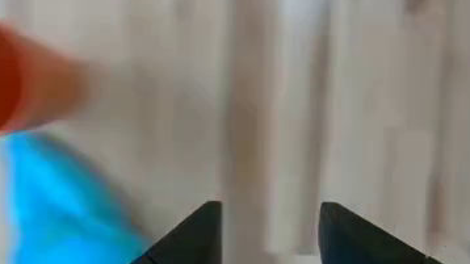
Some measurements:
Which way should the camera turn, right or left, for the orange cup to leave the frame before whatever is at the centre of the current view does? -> Right.
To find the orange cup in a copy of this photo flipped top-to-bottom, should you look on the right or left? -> Left.
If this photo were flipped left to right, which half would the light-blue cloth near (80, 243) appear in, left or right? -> Right.
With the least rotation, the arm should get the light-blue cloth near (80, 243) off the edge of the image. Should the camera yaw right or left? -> Right.
